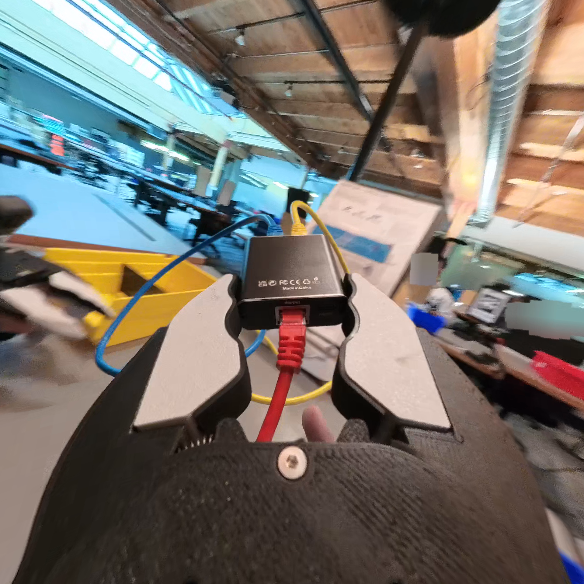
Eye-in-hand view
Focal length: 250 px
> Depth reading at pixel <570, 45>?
7.0 feet.
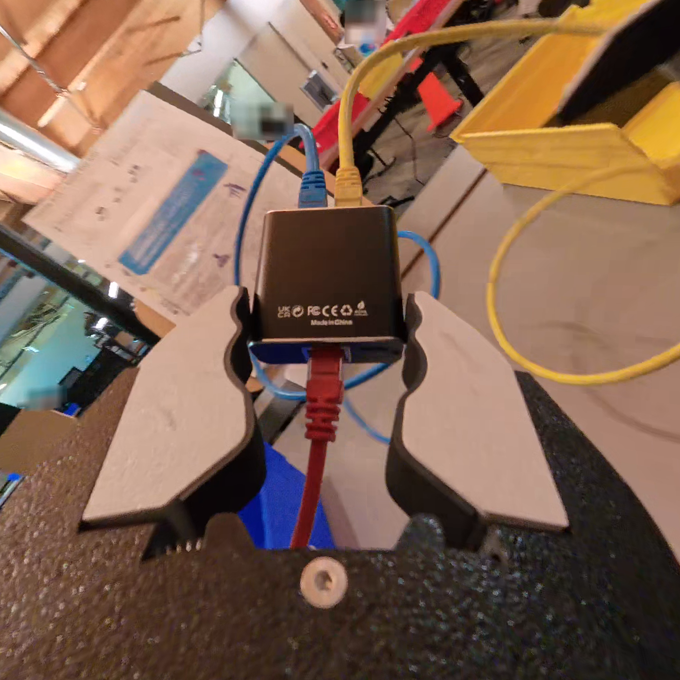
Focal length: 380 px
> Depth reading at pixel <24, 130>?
10.8 feet.
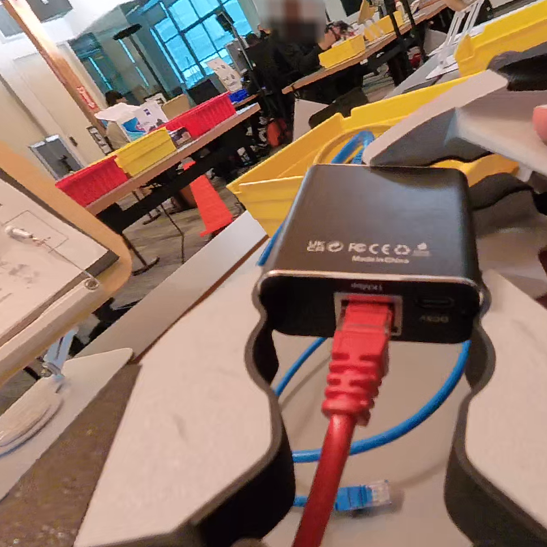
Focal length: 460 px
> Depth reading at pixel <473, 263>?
0.3 feet.
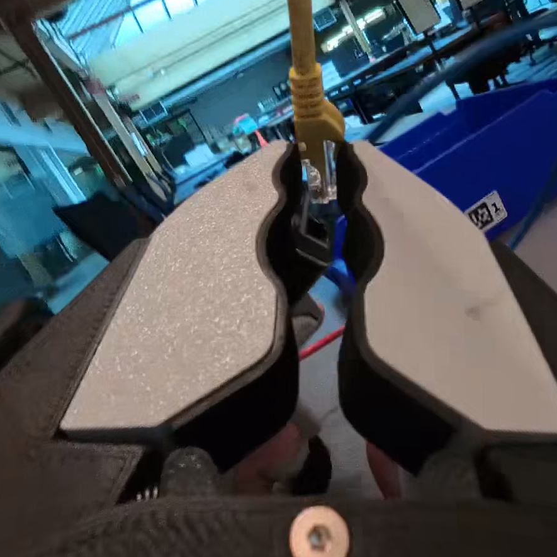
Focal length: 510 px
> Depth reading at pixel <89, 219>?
4.5 feet.
